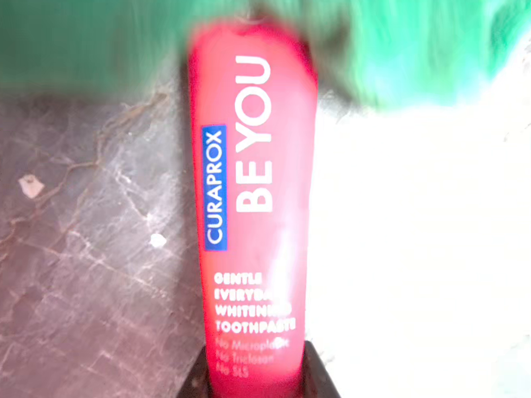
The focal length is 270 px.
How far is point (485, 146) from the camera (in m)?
0.097
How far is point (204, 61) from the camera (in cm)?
7.6
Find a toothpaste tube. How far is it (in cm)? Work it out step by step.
Position in the image: (252, 214)
Edges: (198, 237), (308, 230)
Size in pixels = √((308 − 198)² + (237 − 230)²) = 110 px
True size ≈ 3.1 cm
Depth = focal length × true size / size in pixels = 270 × 3.1 / 110 = 7.6 cm
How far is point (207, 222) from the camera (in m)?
0.075
